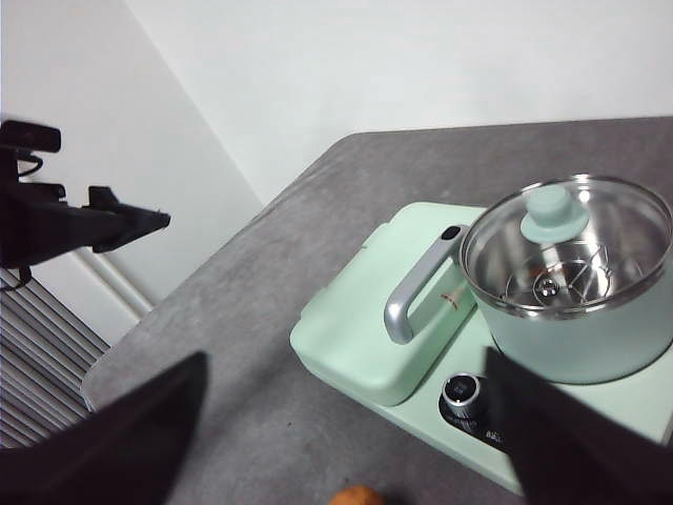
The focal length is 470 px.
To tow the lid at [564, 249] closer to the centre of the photo, which side of it should the rope be tied to, left or right?

Left

If you listed the objects in the order a Hebrew reader scans a line, which comes last, the lid or the steel handle?

The steel handle

